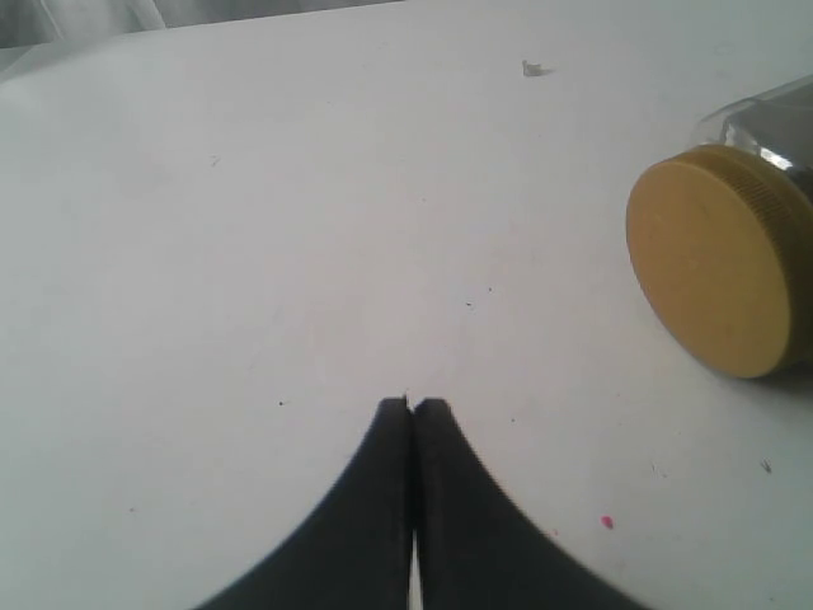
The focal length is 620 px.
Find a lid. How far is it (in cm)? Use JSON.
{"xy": [718, 223], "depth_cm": 22.5}
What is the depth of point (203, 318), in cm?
34.1
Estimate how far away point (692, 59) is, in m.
0.481
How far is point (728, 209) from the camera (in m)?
0.219
